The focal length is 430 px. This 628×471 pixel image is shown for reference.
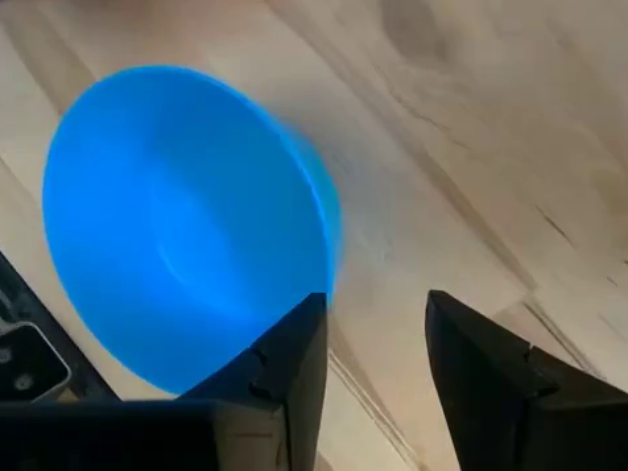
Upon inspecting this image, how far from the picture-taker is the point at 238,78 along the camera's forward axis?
0.178m

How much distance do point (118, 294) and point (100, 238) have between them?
2.5 cm

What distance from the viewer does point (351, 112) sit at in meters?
0.163

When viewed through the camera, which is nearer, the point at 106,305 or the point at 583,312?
the point at 583,312

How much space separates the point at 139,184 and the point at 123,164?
0.013 m

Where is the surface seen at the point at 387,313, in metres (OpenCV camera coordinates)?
(0.031, 0.033, 0.178)

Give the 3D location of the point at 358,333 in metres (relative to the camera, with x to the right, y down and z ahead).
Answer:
(0.020, 0.043, 0.185)

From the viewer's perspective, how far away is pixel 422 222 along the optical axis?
0.533ft

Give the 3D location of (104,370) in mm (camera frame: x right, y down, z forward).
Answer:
(-122, 79, 258)

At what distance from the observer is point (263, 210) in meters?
0.185

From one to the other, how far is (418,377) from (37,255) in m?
0.222

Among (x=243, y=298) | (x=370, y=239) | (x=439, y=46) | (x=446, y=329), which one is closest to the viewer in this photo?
(x=446, y=329)

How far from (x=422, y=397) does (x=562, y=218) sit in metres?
0.094

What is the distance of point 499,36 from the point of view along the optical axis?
0.137 metres

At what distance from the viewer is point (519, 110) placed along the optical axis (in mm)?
140

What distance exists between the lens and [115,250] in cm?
19.1

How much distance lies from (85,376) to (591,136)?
0.283 meters

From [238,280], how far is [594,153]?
149 mm

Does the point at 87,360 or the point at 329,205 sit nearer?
the point at 329,205

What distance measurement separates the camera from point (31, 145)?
23.5 cm

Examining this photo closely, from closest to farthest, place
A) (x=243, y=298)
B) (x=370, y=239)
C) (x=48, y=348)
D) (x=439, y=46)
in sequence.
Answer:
(x=439, y=46)
(x=370, y=239)
(x=243, y=298)
(x=48, y=348)

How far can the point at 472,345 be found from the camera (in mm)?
73
